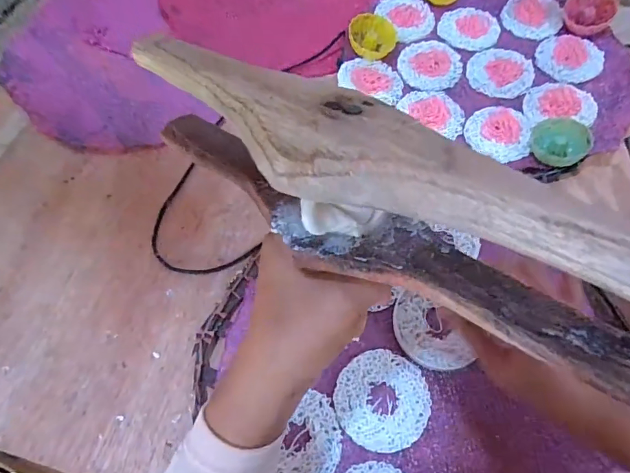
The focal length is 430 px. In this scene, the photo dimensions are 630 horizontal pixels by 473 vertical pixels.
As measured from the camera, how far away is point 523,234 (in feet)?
0.45

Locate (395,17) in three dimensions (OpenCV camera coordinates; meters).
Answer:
(0.106, -0.286, 0.555)

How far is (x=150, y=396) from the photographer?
38.8 cm

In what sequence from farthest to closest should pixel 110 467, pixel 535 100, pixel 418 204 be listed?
pixel 535 100 > pixel 110 467 > pixel 418 204

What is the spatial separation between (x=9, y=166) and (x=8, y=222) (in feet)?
0.23

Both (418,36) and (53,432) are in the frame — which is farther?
(418,36)

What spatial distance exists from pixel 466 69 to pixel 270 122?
430 mm

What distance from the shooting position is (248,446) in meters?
0.22

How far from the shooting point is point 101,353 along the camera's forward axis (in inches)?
16.03

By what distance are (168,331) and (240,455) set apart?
0.702ft

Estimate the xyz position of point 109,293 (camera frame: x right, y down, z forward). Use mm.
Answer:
(-197, 55, 430)

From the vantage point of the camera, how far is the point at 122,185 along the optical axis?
47.4 centimetres

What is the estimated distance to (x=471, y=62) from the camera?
20.60 inches

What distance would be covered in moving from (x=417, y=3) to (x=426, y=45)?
7.3cm

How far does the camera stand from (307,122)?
0.17 m

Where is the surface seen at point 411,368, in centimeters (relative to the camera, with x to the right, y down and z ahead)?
(8.7, 11.9, 38.1)

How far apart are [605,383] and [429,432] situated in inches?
9.71

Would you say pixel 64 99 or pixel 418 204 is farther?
pixel 64 99

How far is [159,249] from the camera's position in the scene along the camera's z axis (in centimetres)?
44.3

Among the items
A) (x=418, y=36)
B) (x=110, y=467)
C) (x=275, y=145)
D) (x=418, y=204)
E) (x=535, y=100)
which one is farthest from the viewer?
(x=418, y=36)

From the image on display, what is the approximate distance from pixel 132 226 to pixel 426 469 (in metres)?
0.36

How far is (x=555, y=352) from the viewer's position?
0.15 m

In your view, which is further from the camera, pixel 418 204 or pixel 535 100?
pixel 535 100
